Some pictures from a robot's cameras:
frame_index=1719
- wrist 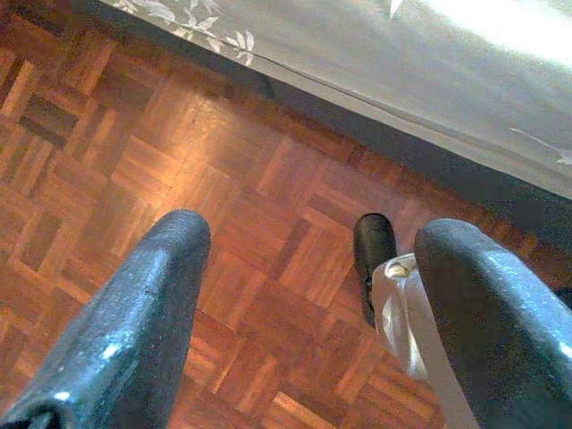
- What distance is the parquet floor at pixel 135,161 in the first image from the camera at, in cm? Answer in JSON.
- {"answer_cm": 72.7}
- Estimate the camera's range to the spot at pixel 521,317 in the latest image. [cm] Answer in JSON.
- {"answer_cm": 6.1}
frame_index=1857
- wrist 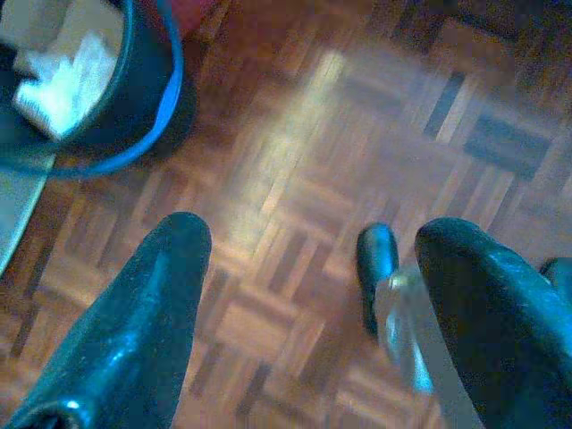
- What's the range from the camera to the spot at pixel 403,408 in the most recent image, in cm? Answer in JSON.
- {"answer_cm": 63.3}
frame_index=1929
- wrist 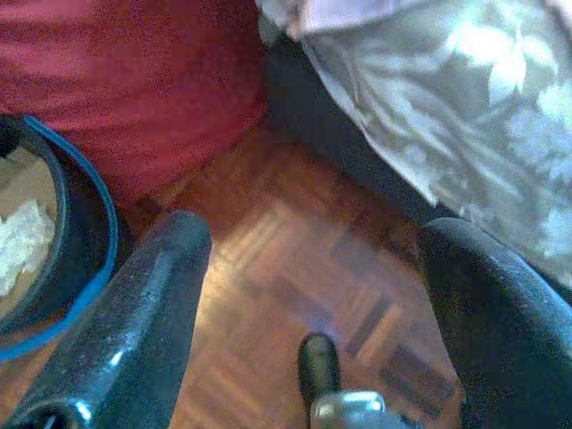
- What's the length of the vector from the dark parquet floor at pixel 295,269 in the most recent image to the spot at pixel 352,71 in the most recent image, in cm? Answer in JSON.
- {"answer_cm": 38.3}
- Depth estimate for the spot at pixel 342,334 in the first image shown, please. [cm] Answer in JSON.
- {"answer_cm": 66.9}
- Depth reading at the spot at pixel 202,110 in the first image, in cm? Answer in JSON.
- {"answer_cm": 70.7}
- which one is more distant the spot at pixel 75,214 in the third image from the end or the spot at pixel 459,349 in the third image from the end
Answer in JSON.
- {"answer": "spot at pixel 75,214 in the third image from the end"}
